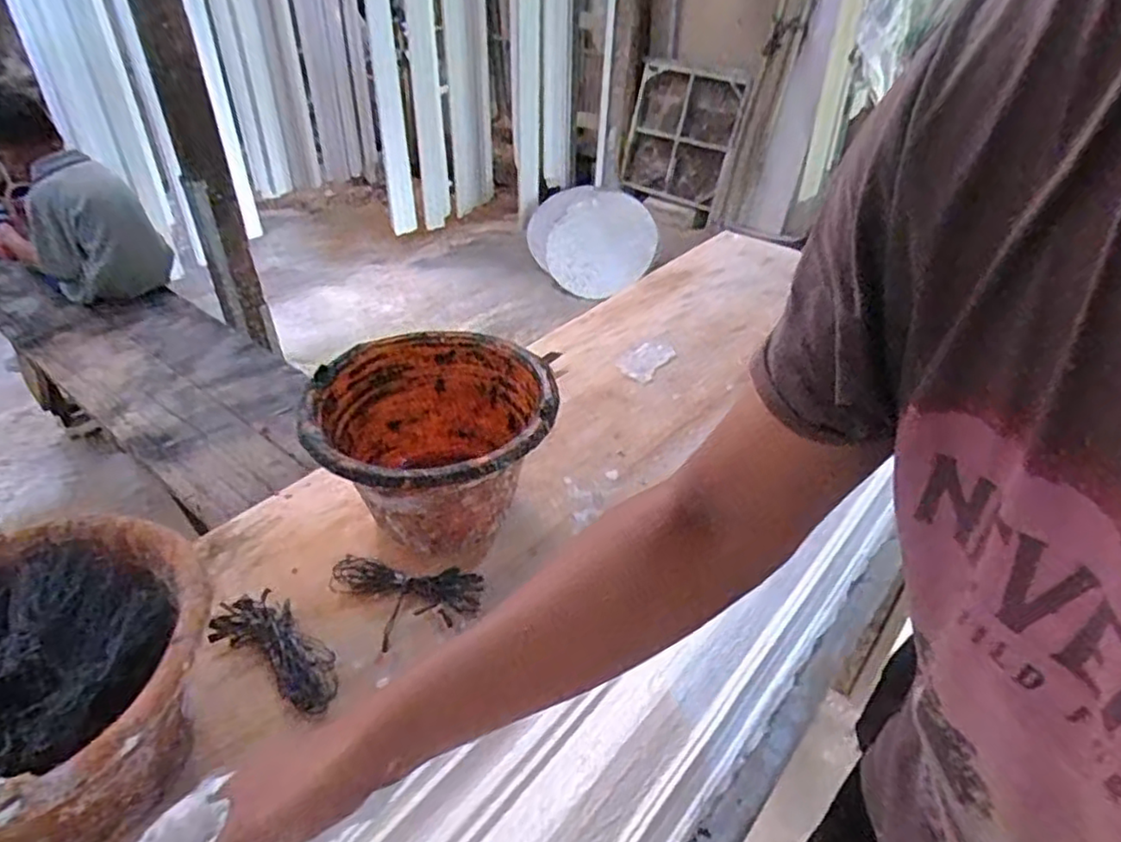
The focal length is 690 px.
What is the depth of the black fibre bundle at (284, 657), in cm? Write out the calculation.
Opposite edges: (220, 603), (336, 696)
Real size ≈ 13.9 cm
Size in the image = √((336 - 220)² + (696 - 603)²) = 149 px
Distance = focal length · real size / size in the image = 690 · 13.9 / 149 = 64.4 cm
